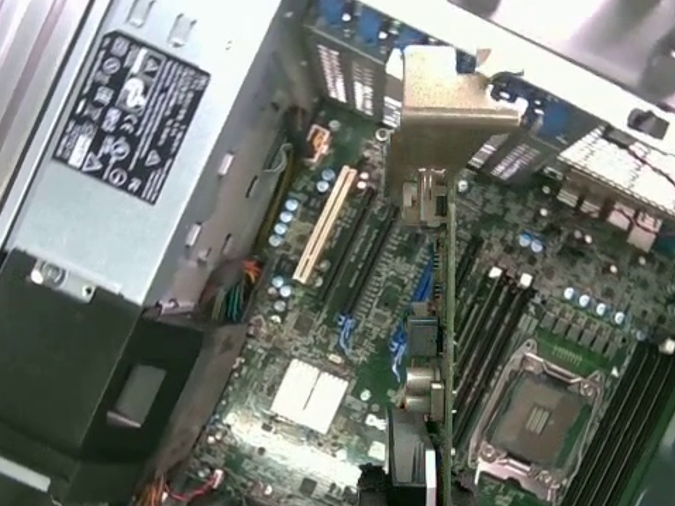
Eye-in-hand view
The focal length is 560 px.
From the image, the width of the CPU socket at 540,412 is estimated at 0.08 metres.
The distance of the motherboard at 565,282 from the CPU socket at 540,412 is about 0.10 metres.
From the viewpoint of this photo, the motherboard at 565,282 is 0.40 metres away.
